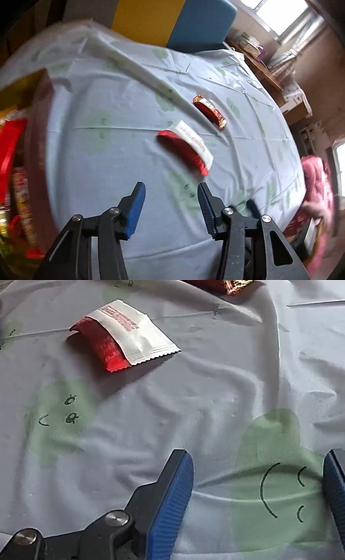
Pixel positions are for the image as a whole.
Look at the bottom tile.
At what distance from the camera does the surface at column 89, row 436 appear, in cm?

15.7 cm

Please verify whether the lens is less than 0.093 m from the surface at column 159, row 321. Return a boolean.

false

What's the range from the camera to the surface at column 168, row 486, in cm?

9.9 cm

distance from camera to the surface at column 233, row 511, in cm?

11.2 cm

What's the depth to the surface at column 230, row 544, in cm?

10.3 cm

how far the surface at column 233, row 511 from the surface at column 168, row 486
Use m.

0.029 m

